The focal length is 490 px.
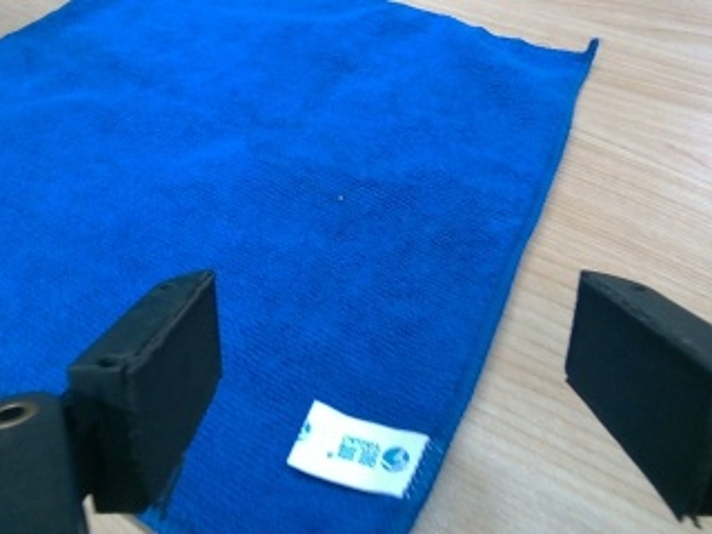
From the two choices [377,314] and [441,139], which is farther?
[441,139]

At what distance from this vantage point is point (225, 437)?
14.5 centimetres

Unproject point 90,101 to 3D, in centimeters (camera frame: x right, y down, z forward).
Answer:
(-13.3, -8.3, 24.0)

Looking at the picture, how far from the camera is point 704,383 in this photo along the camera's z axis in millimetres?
65

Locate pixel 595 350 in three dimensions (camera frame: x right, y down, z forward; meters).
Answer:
(0.044, 0.015, 0.089)

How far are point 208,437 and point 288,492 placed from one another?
0.030 metres

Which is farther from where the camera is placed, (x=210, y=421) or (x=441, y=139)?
(x=441, y=139)

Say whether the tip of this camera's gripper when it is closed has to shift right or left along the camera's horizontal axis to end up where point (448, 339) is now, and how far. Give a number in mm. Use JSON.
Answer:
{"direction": "right", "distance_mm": 24}

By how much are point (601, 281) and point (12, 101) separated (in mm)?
277

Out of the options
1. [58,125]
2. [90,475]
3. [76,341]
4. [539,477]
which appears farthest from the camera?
[58,125]

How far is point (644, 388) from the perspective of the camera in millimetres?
76

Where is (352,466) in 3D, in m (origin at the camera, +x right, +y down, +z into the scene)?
(-0.001, 0.058, 0.141)

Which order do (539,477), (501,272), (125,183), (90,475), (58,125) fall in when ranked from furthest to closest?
(58,125) → (125,183) → (501,272) → (539,477) → (90,475)

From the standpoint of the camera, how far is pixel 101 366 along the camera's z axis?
0.064 m

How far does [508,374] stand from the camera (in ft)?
0.523

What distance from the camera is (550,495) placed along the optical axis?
138 millimetres

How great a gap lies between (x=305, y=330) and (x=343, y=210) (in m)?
0.058

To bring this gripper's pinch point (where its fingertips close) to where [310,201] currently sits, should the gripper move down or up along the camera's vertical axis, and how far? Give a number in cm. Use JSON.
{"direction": "up", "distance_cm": 3.4}

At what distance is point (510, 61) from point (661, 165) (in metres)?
0.100

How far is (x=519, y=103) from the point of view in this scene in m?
0.247

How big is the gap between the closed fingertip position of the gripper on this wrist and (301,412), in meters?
0.060

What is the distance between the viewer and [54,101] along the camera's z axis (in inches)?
9.43

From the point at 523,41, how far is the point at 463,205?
0.145m

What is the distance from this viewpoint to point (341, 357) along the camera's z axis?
0.530 feet

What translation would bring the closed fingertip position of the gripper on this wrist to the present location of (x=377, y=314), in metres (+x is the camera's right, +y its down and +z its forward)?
(-0.001, 0.011, 0.059)

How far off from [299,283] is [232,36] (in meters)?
0.178

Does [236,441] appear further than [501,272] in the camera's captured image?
No
